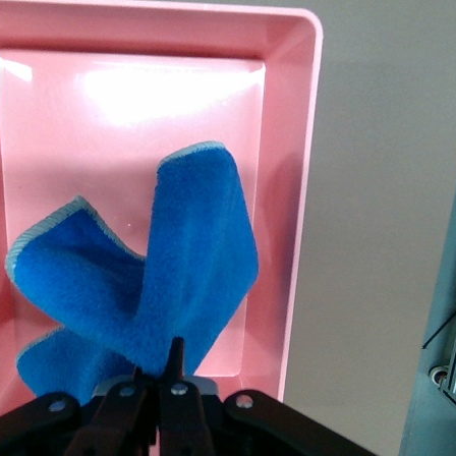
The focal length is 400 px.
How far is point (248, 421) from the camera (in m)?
0.101
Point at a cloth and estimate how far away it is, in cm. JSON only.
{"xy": [157, 284], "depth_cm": 14.1}
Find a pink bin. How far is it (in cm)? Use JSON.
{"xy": [288, 171], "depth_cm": 27.5}
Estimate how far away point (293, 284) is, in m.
0.266
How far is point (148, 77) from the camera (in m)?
0.325
